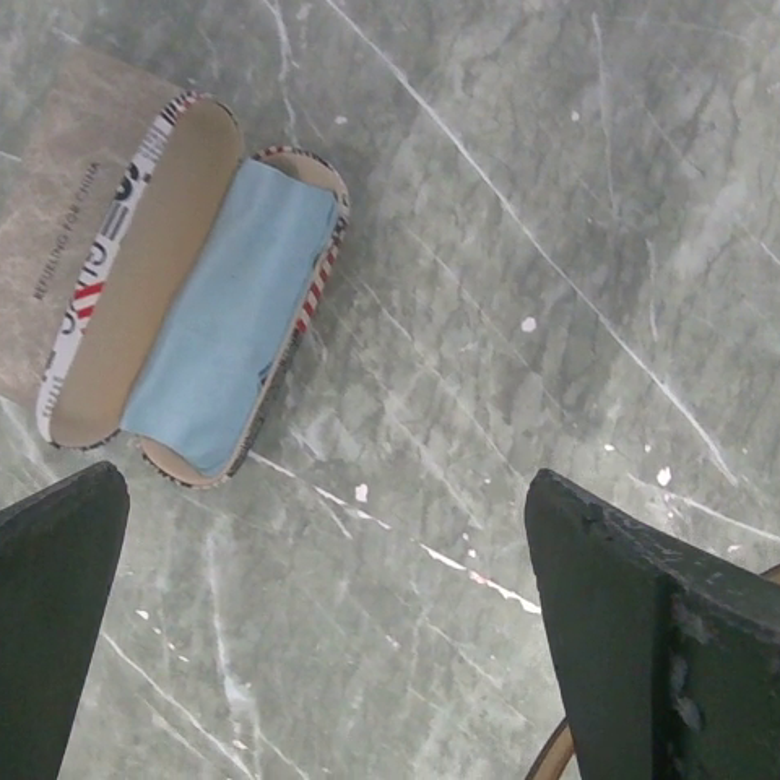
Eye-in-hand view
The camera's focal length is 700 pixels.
Query: Need the left-right offset of the light blue cloth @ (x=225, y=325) wrt the fingertips. [cm]
Result: 5.4cm left
Query: What advance is still needed to bring the fingertips level with the light blue cloth (cm)?
Result: 14.9cm
